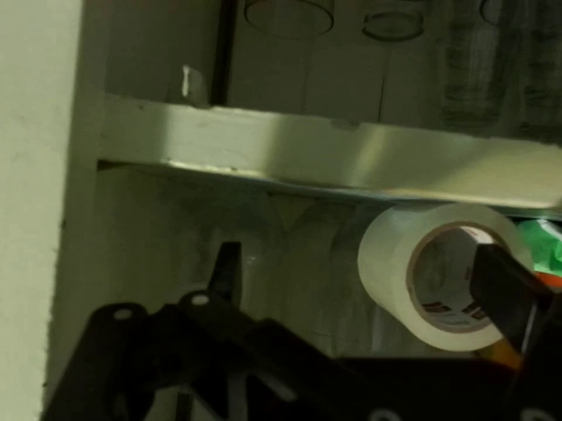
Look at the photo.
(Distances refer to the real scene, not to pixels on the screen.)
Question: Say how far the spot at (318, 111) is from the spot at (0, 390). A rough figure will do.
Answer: About 40cm

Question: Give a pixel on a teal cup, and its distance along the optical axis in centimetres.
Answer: Not in this picture

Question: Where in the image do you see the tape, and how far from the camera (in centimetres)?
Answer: (385, 266), 18cm

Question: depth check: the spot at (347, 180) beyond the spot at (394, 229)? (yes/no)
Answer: No

